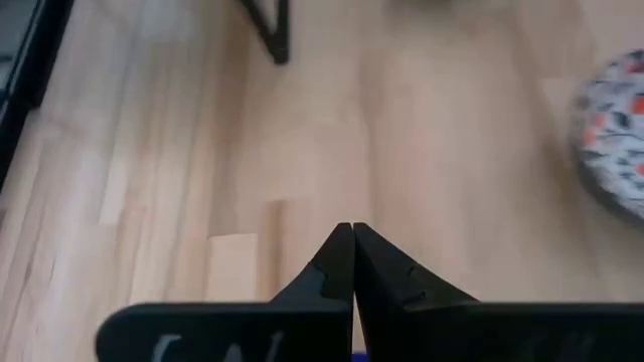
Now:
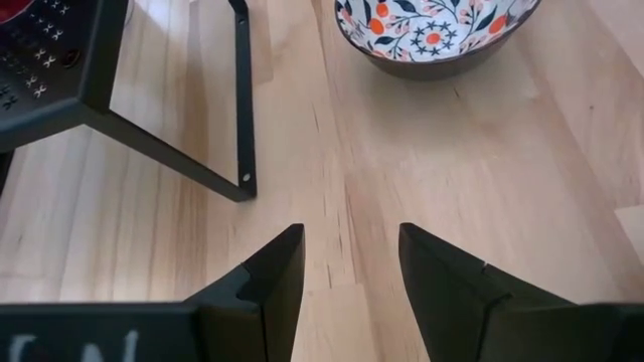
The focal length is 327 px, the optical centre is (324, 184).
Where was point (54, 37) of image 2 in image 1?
out of view
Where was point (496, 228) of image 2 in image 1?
[458, 86]
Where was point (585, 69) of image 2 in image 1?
out of view
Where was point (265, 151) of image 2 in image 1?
[295, 32]
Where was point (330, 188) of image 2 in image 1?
[344, 59]
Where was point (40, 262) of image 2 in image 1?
[97, 107]
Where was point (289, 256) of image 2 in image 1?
on the gripper
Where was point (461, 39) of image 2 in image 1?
out of view
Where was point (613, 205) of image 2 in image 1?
[534, 75]
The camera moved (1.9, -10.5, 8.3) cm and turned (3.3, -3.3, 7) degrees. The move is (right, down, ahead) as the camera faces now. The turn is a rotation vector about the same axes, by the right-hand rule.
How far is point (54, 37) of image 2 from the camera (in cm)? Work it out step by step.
In image 1: out of view, so can't triangulate
Depth ~ 14.4 cm
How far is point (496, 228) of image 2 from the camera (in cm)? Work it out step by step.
In image 1: (458, 86)
Lens distortion: small
Without the rotation = (458, 86) rotated by (-3.3, 3.3, -7) degrees = (466, 87)
Parallax in y = 87 - 228 = -141 px
Pixels from centre = 87 - 184 = -97 px
Depth = (focal length * move down - pixels from centre * move ahead) / parallax = (327 * (-10.5) - (-97) * 8.3) / (-141) = (-3433.5 - (-805.1)) / (-141) = -2628.4 / (-141) = 18.6 cm
